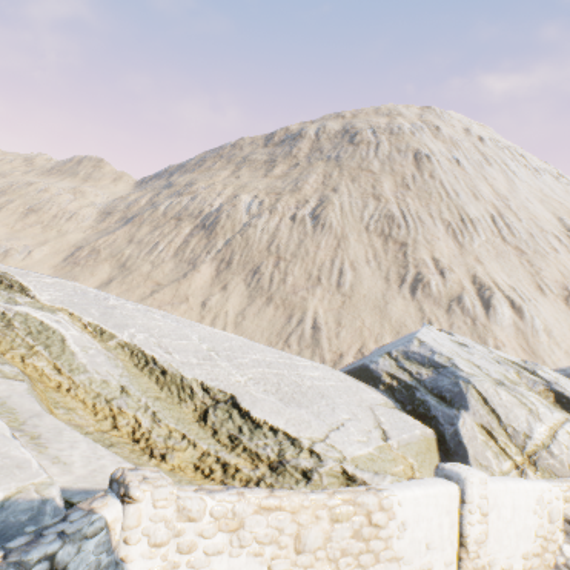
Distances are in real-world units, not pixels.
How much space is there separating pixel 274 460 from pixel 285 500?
354cm

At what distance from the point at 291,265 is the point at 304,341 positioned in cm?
1195

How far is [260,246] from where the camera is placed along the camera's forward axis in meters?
56.4

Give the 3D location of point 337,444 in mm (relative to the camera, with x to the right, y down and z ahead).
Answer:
(1062, 3492, 12157)

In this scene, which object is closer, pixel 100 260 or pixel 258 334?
pixel 258 334

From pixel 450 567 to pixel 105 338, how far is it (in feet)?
27.1

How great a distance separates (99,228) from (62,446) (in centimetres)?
6823

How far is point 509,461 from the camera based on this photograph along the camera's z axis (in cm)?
1473

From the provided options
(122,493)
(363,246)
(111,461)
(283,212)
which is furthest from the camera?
(283,212)

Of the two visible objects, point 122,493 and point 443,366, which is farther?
point 443,366

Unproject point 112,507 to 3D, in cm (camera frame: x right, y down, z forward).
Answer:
(-204, 255, 597)

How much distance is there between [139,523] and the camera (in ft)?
20.2

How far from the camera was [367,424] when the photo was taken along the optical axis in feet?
45.5

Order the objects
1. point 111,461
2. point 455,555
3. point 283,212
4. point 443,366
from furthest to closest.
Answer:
1. point 283,212
2. point 443,366
3. point 455,555
4. point 111,461

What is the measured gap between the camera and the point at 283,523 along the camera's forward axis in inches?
303

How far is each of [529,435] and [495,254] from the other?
147ft

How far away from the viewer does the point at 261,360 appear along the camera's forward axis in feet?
47.7

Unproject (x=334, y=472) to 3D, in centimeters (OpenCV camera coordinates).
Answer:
(91, 378, 1127)

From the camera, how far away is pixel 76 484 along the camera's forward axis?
24.9 feet

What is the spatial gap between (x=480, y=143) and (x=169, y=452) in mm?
83411

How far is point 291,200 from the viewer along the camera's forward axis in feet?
213

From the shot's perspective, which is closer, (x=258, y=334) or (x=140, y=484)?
(x=140, y=484)

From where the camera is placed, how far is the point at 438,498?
9.72 m
